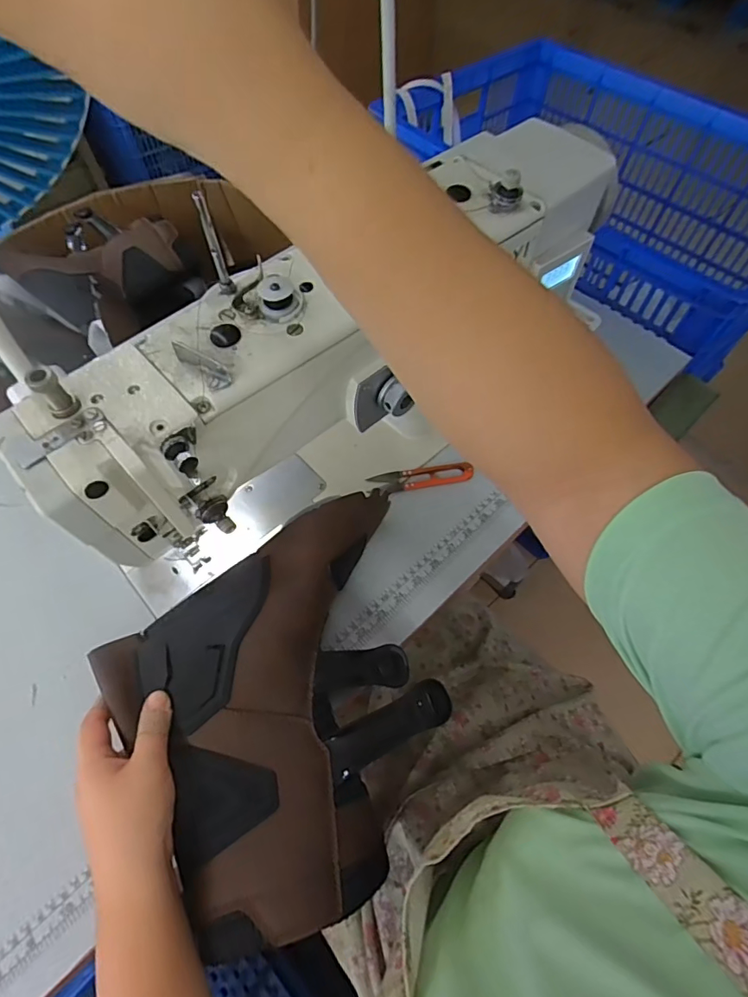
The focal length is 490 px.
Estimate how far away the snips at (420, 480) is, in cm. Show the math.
Opposite edges: (372, 485), (473, 470)
True size ≈ 11.5 cm
Size in pixels = √((473 - 372)² + (485 - 470)²) = 102 px
Distance = focal length × true size / size in pixels = 490 × 11.5 / 102 = 55.2 cm
